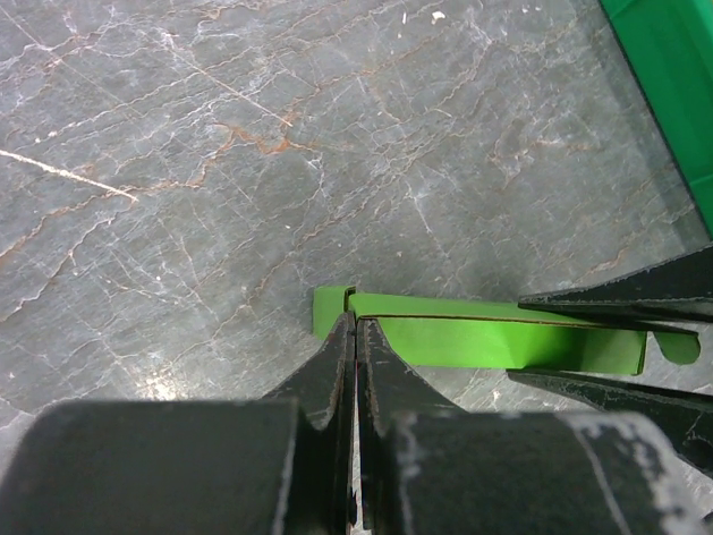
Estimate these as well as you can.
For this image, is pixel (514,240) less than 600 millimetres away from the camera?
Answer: yes
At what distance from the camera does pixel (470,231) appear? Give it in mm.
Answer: The depth is 260 millimetres.
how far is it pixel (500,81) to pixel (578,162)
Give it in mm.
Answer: ~73 millimetres
